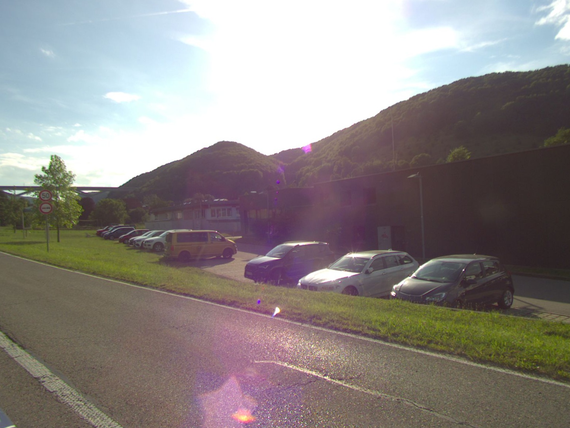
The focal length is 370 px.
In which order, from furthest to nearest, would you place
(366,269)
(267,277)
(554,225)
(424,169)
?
(424,169), (554,225), (267,277), (366,269)

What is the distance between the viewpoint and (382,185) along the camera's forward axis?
26.1 metres

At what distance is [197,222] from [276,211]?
32943 millimetres

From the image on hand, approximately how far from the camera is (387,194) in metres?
25.8

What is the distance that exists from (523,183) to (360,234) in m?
12.9

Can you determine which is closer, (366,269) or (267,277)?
(366,269)

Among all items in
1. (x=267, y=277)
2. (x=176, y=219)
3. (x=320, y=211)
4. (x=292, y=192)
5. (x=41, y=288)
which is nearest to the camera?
(x=41, y=288)

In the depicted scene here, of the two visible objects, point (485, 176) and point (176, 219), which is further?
point (176, 219)

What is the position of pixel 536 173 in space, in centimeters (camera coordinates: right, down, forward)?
(1216, -189, 1833)

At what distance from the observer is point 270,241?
3679 cm

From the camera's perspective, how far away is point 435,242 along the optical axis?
22.9m

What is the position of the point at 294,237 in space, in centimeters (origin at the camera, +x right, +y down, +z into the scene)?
(79, 201, 3225)

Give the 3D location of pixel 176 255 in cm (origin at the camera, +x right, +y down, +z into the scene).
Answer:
(-677, 250, 2256)

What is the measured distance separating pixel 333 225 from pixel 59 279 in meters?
21.4

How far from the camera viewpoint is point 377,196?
26.5 meters

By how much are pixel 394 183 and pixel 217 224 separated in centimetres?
3751

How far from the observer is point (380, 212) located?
26351 mm

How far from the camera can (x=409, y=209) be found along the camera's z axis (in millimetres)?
24382

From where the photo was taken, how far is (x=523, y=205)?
61.9 ft

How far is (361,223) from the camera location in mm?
27911

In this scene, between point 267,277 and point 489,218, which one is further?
point 489,218

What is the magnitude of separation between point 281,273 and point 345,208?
15169 mm

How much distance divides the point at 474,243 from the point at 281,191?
19.6 metres
